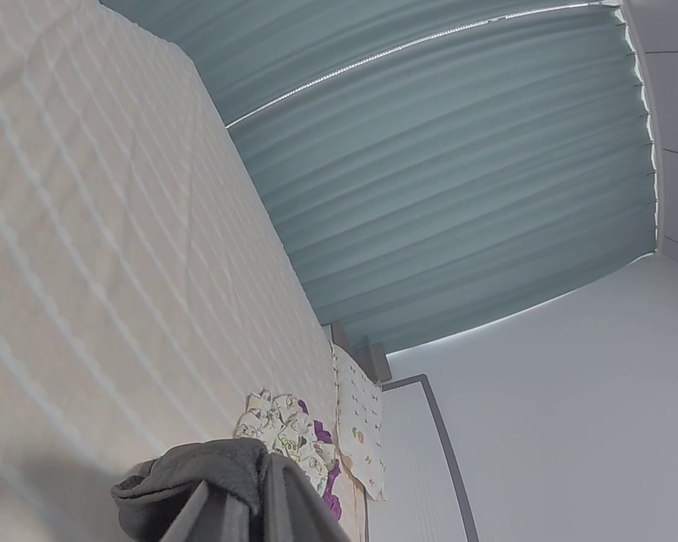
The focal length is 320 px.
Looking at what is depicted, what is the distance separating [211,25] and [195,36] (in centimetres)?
10.1

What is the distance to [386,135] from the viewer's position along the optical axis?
1614mm

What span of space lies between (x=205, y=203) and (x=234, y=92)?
3.482ft

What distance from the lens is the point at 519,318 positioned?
2017 mm

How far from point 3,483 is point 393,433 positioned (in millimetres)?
1627

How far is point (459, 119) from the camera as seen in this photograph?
62.90 inches

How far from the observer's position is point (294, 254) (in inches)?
72.56

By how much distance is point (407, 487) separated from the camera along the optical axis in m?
1.234

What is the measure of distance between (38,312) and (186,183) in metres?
0.520

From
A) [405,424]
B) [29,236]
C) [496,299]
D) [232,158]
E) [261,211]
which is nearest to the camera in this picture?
[29,236]

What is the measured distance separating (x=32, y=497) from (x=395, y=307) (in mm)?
1982

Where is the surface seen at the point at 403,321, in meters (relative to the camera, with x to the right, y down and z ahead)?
(0.420, 0.320, 2.081)

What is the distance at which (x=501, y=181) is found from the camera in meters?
1.735

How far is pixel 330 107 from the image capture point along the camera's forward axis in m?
1.542

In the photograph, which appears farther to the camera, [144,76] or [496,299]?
[496,299]

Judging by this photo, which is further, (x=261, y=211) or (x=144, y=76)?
(x=261, y=211)

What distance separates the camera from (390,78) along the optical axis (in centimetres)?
150.2

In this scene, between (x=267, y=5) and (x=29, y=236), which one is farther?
(x=267, y=5)

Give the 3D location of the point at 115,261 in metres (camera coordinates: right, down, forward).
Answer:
(-0.304, -0.018, 0.368)

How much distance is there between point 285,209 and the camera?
68.30 inches

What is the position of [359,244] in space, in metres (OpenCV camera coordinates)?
(0.120, -0.153, 1.843)

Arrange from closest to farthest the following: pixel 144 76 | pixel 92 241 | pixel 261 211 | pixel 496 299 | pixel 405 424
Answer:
pixel 92 241 < pixel 144 76 < pixel 261 211 < pixel 405 424 < pixel 496 299

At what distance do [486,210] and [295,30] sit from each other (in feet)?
4.515
